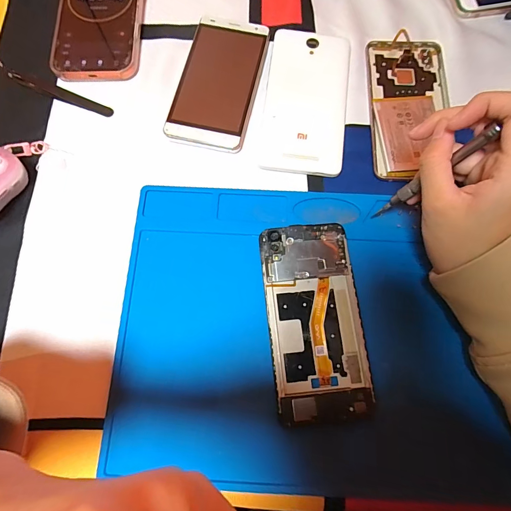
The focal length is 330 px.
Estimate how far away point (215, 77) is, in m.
0.31
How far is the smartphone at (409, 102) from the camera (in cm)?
31.4
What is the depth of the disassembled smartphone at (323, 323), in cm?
25.5
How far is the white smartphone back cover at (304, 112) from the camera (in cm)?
31.0
